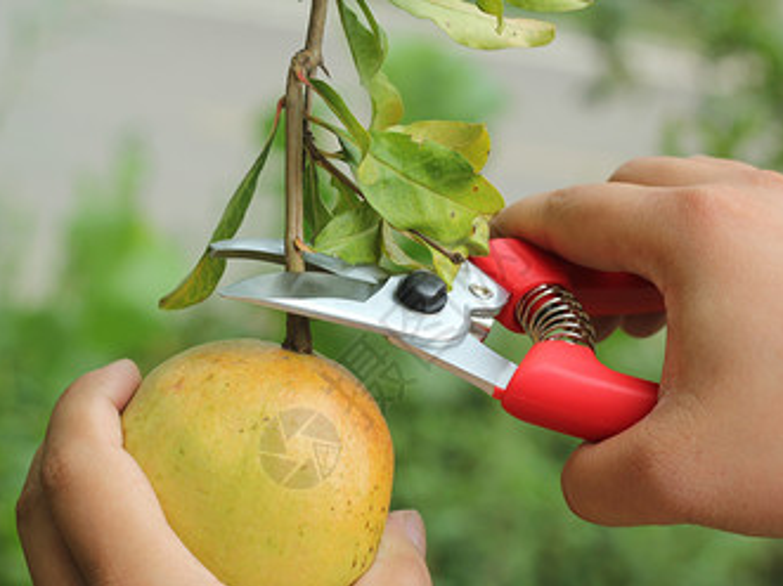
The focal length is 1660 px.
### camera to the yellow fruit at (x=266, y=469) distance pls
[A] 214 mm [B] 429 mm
[B]

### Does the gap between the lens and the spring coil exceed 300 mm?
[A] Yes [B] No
[A]

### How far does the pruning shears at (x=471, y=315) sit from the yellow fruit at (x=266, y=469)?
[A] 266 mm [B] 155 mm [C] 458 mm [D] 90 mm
[D]

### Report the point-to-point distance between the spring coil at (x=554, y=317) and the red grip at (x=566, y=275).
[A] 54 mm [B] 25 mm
[B]

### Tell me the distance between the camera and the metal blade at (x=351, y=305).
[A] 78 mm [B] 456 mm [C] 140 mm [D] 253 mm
[B]

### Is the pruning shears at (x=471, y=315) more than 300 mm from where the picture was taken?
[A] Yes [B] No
[A]

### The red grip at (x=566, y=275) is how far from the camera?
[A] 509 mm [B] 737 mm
[A]

